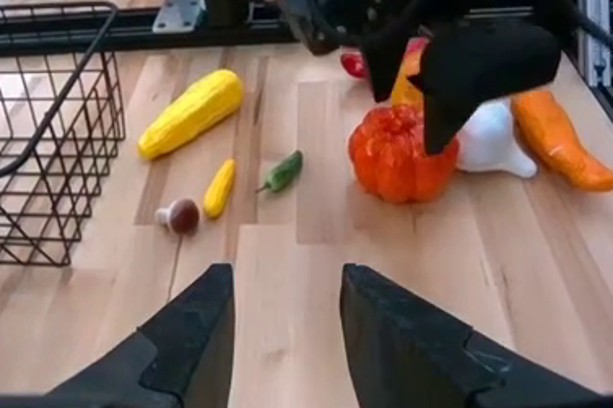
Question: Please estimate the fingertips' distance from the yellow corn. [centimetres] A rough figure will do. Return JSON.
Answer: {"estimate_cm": 39}

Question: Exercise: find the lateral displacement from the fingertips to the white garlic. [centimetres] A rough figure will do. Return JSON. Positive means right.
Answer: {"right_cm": 18}

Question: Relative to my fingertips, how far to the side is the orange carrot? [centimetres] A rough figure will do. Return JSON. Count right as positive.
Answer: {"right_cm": 23}

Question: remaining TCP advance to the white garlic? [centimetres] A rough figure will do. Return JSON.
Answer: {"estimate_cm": 29}

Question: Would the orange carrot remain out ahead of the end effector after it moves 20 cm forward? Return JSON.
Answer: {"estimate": true}

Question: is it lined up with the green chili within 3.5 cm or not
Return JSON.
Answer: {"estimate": false}

